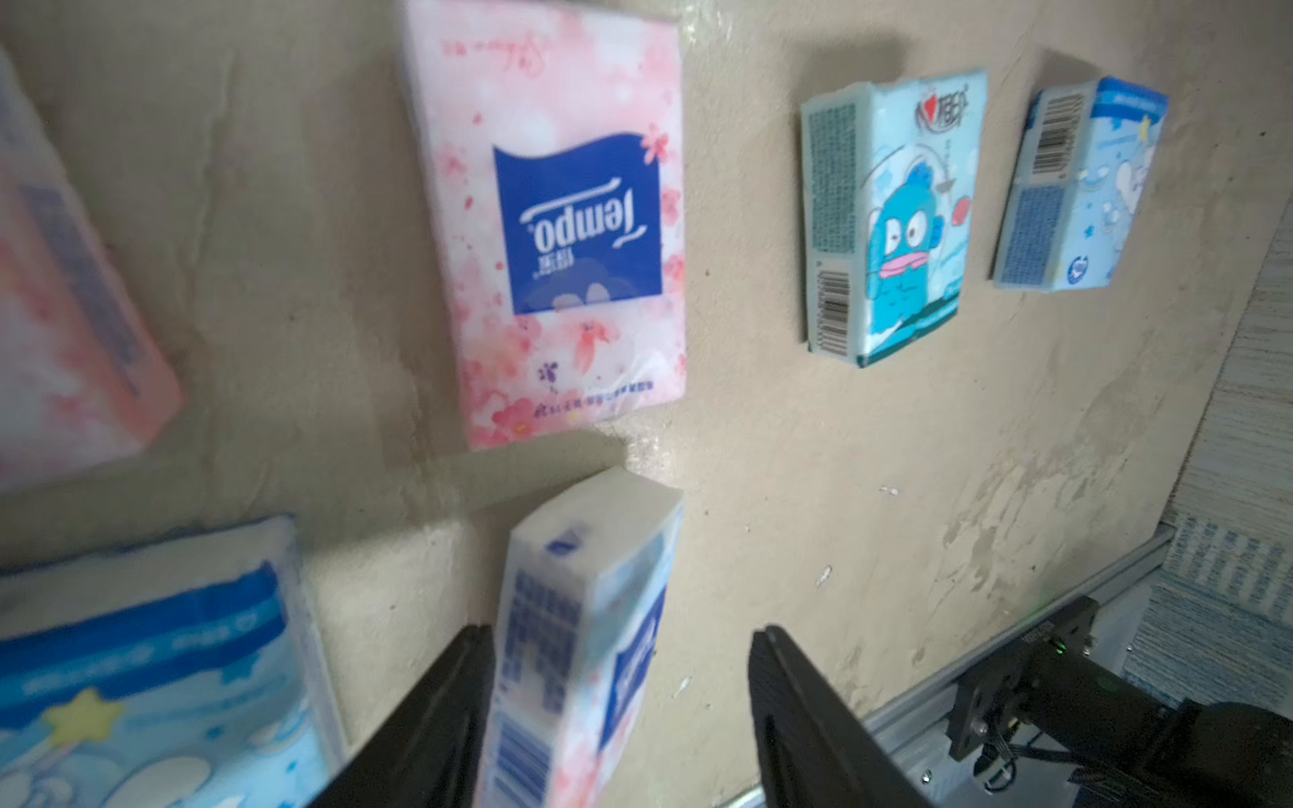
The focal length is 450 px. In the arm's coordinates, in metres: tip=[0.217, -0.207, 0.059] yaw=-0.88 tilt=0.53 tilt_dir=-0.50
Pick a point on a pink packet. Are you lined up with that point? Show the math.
Pink packet: at (582, 628)
Where the gripper would land: (615, 630)
Error right in the picture: about -0.008 m
Error up in the picture: about 0.004 m
Picture right, in the arm's axes = (cos(yaw), sin(yaw)) = (cos(-0.88), sin(-0.88)) = (0.637, -0.771)
Picture up, in the arm's axes = (-sin(yaw), cos(yaw)) = (0.771, 0.637)
Move = error right * picture right + error up * picture up = -0.008 * (0.637, -0.771) + 0.004 * (0.771, 0.637) = (-0.002, 0.009) m
Target = tip + move = (0.217, -0.207) + (-0.002, 0.009) = (0.215, -0.198) m
Distance to move = sqrt((-0.002)^2 + 0.009^2) = 0.009 m
Lined up (within 0.02 m)? 0.009 < 0.02, so yes
